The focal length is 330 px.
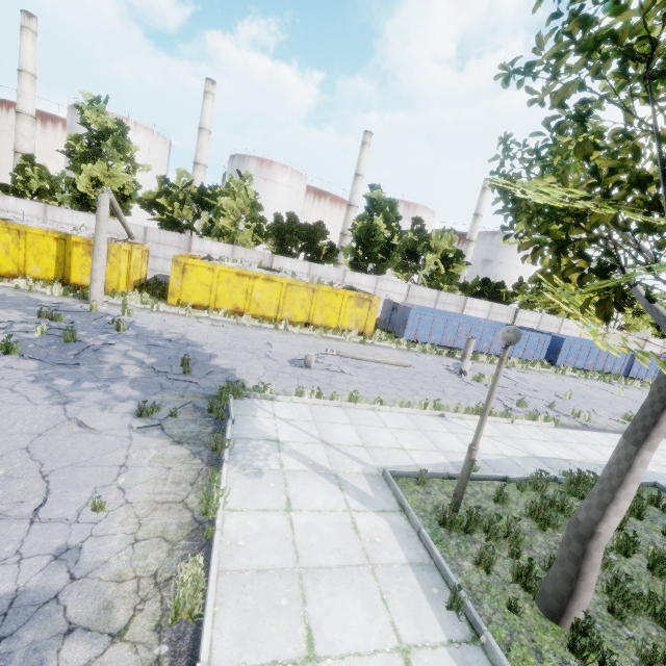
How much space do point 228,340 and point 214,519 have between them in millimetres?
9492

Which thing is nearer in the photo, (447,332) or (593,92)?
(593,92)

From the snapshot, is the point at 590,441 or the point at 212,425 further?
the point at 590,441

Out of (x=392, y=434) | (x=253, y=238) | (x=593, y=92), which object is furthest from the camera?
(x=253, y=238)

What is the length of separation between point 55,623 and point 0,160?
349 feet

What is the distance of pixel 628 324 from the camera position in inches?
1615

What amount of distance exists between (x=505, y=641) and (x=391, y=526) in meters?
1.87

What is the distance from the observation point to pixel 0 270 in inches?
609

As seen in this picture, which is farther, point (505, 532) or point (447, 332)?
point (447, 332)

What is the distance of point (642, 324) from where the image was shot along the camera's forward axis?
4019 cm

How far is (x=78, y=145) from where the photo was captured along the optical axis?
72.4ft

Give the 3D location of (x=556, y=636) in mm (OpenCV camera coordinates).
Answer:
(2752, 3740, 4105)

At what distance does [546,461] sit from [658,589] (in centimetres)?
377

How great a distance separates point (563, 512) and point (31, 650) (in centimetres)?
820

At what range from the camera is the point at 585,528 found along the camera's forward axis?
13.3 ft

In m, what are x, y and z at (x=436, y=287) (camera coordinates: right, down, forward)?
(11.63, -5.08, 37.41)

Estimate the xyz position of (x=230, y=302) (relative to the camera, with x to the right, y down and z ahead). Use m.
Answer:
(-5.62, -1.68, 18.25)

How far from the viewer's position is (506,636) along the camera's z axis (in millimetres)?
3971

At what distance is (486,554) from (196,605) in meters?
3.98

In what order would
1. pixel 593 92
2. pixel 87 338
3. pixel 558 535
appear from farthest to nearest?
pixel 87 338 → pixel 558 535 → pixel 593 92

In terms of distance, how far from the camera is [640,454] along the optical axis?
12.7 ft

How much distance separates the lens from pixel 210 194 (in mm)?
27484

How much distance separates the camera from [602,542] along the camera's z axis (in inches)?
158
